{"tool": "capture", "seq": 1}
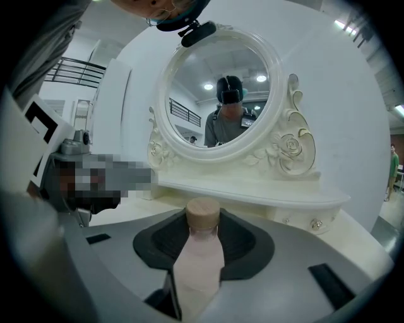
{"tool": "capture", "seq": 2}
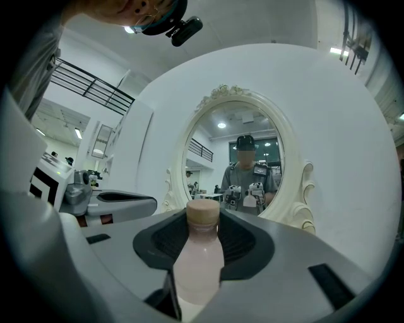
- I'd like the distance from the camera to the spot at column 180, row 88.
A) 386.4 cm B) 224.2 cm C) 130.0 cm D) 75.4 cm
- D)
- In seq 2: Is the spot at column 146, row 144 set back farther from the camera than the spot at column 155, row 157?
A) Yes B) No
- A)
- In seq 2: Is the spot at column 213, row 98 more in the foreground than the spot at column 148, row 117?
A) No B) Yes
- B)
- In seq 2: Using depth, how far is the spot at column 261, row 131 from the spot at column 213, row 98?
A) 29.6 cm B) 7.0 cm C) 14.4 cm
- A)
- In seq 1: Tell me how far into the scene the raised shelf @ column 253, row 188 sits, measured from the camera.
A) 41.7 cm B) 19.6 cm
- B)
